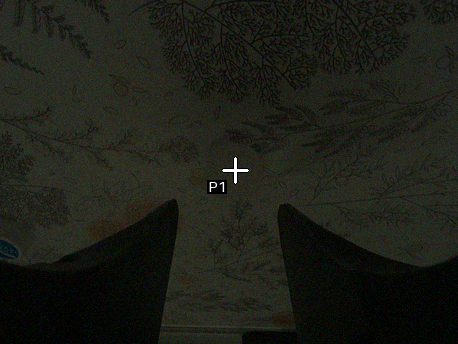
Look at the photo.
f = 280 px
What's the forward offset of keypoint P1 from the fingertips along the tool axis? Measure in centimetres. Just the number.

2.3

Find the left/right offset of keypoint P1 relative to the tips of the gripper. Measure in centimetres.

right by 0.5

